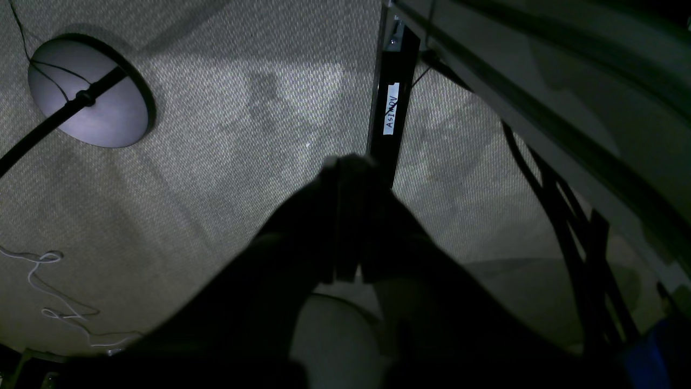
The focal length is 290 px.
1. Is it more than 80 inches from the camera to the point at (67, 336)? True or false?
False
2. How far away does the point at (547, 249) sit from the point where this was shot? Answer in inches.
33.5 inches
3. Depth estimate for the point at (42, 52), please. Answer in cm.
50.0 centimeters
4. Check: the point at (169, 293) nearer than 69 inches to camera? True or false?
True
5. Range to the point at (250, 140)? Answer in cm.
63.3 centimeters
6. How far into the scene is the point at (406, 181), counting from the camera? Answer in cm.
67.9 centimeters
